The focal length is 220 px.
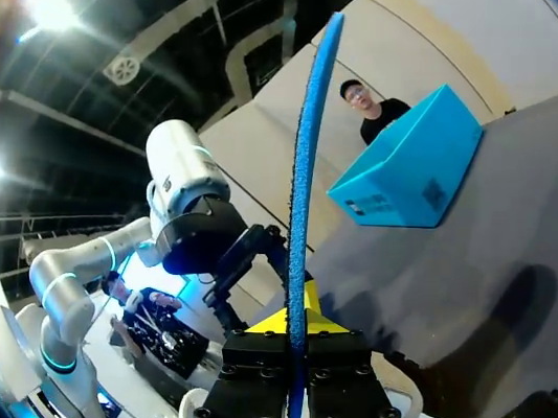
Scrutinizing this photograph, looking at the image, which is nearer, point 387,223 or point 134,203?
point 387,223

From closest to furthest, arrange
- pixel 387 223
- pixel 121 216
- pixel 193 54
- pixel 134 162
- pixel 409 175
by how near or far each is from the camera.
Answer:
pixel 409 175 < pixel 387 223 < pixel 193 54 < pixel 134 162 < pixel 121 216

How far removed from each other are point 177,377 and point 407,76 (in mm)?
3828

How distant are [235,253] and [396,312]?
22.2cm

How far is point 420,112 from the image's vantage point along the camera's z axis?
0.444 metres

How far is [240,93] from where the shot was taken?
506.2cm

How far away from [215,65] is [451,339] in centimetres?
521.0

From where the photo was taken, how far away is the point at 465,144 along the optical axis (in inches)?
12.12

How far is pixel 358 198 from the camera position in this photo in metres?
0.477

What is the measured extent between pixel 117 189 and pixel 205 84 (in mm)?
3117

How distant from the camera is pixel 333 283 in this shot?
49.0cm

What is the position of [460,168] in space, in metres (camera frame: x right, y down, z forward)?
(0.331, -0.085, 0.303)

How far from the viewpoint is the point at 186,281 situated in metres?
1.837

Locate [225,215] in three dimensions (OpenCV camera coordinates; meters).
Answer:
(-0.060, 0.007, 0.242)

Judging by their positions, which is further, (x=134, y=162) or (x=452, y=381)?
(x=134, y=162)

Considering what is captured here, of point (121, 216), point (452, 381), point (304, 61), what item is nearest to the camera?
point (452, 381)

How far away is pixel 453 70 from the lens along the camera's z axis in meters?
1.223

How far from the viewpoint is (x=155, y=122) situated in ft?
13.262

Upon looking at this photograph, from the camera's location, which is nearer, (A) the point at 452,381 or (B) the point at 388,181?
(A) the point at 452,381

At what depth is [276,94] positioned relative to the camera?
1.823 m

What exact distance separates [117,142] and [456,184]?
5131 millimetres

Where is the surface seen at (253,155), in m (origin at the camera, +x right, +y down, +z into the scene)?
(-0.205, -0.434, 1.731)

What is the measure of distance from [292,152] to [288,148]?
0.149 ft
